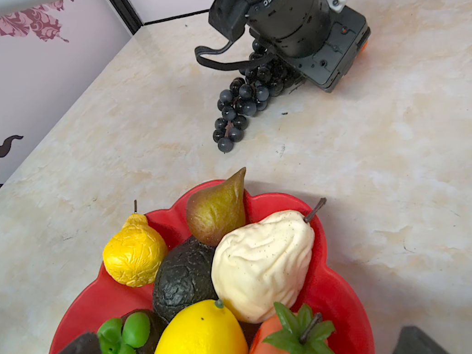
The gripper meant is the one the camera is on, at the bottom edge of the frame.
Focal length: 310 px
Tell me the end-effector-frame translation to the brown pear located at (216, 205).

0.029 meters left, 0.045 meters down and 0.150 meters forward

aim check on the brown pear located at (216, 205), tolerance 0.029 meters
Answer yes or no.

no

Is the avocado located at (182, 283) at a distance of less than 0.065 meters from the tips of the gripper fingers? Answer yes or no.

no

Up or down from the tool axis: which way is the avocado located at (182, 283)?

down

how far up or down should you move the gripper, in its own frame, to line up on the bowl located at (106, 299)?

0.138 meters down

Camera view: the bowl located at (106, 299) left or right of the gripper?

left

